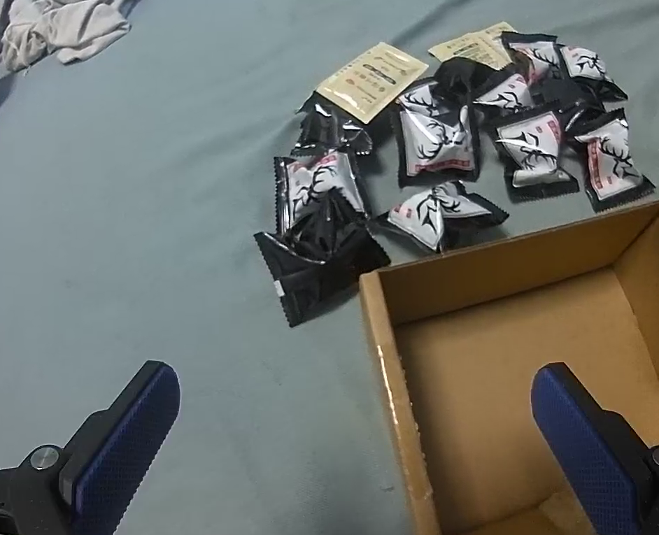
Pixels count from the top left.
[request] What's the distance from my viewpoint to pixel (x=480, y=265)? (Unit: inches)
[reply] 7.4 in from the camera.
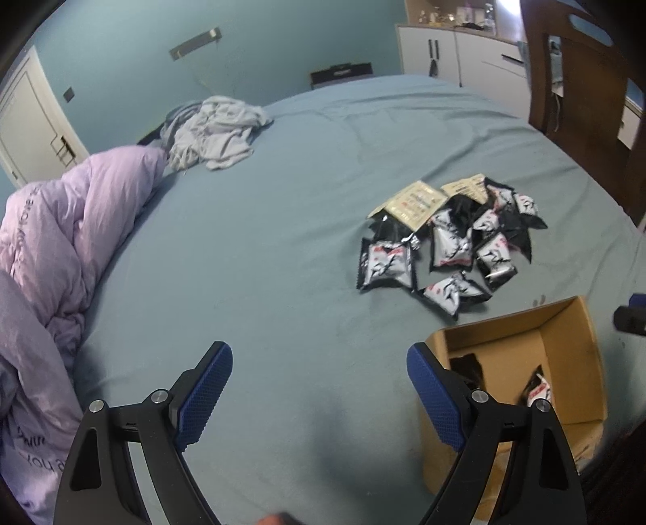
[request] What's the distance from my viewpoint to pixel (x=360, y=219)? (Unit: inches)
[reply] 12.6 in from the camera.
